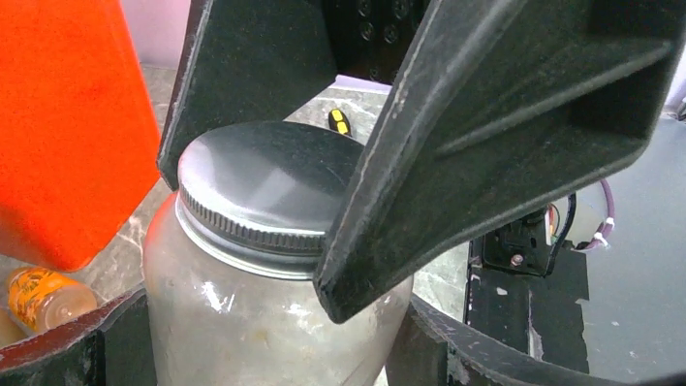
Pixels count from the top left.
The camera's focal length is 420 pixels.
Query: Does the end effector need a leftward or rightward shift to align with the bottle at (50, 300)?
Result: Left, no doubt.
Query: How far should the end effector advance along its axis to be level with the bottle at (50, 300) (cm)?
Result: That'd be 12.7 cm.
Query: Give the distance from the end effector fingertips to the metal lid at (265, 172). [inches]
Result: Estimated at 2.6 in.
